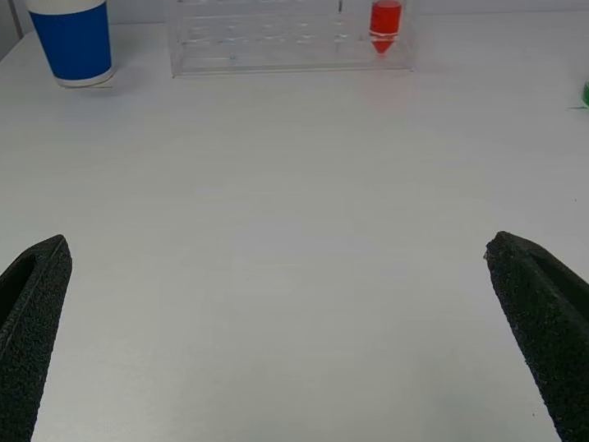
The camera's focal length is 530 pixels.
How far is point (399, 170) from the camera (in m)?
0.382
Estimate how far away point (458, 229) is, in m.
0.329
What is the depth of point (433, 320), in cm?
27.6
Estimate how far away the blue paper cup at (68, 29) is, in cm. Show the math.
Real size: about 6.6 cm
Opposite edges: (35, 32), (108, 26)
Apparent size = sqrt((108 - 35)^2 + (32 - 26)^2) = 73 px
Distance = focal length * real size / apparent size = 530 * 6.6 / 73 = 47.9 cm
